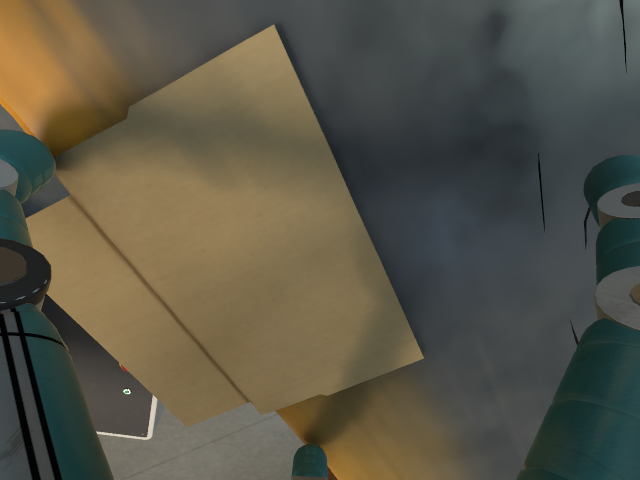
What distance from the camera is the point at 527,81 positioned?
0.106 meters

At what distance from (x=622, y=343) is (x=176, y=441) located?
1.617 m

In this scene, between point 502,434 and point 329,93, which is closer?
point 329,93

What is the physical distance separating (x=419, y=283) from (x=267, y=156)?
3.30 inches

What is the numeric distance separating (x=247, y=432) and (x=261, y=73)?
149.7 centimetres

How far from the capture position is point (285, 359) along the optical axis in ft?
0.483

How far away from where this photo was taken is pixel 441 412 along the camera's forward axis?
0.175m

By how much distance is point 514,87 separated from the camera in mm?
107

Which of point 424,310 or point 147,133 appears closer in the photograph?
point 147,133

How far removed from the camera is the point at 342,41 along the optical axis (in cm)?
9.8

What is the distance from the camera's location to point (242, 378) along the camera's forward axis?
5.93 inches

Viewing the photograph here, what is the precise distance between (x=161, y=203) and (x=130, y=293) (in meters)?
0.044

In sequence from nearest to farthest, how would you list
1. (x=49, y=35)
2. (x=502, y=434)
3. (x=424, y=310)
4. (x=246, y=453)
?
1. (x=49, y=35)
2. (x=424, y=310)
3. (x=502, y=434)
4. (x=246, y=453)

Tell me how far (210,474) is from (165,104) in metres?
1.753

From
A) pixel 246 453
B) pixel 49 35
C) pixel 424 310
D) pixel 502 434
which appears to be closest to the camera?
pixel 49 35

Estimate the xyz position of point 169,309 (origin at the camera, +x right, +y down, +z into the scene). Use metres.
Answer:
(-0.064, 0.030, 0.133)

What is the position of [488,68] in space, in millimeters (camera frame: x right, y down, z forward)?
(56, -57, 104)

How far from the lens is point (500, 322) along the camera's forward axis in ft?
0.493

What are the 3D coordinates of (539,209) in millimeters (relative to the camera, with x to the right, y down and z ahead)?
(89, -12, 127)

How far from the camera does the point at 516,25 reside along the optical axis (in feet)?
0.326

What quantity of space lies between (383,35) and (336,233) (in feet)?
0.221

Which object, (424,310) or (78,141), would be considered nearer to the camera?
(78,141)

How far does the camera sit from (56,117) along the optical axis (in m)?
0.102
